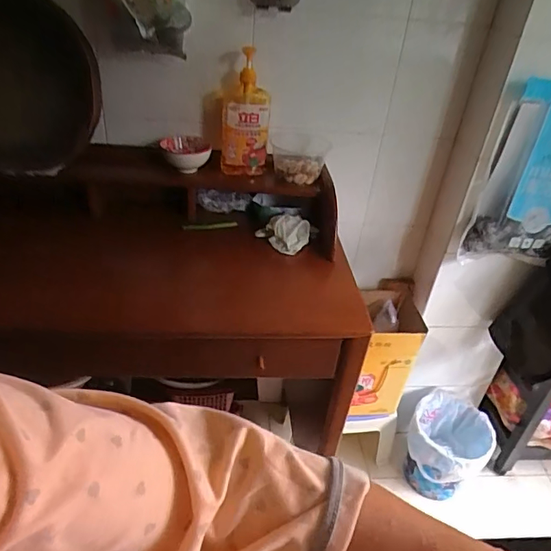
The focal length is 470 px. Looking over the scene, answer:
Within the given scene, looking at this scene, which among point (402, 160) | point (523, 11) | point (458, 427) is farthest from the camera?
point (458, 427)

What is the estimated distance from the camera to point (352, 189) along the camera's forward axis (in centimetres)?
126.3

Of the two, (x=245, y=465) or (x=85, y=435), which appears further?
(x=245, y=465)

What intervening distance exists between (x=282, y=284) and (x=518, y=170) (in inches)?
23.21

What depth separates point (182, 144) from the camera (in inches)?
43.13

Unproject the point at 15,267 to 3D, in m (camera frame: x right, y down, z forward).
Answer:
(-0.559, -0.017, 1.008)

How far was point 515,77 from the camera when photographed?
0.979 m

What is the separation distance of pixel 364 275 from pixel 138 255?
0.692m

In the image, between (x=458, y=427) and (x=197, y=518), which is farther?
(x=458, y=427)

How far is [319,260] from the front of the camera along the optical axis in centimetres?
99.1

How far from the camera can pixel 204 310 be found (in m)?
1.023

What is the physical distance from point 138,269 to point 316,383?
46.6 centimetres

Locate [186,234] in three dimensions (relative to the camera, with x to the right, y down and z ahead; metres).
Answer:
(-0.207, -0.096, 1.084)

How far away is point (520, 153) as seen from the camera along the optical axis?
3.436 feet

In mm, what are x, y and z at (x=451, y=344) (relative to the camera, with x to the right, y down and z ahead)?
(536, 209, 1424)

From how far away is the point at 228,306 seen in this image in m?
1.034

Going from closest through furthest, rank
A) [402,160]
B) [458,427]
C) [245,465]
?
[245,465]
[402,160]
[458,427]

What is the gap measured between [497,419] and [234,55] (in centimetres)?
131.1

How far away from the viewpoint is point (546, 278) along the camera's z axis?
47.57 inches

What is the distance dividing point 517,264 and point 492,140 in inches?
14.31

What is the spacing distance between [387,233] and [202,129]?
0.615m

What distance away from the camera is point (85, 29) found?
3.126 ft

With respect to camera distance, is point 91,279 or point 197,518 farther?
point 91,279
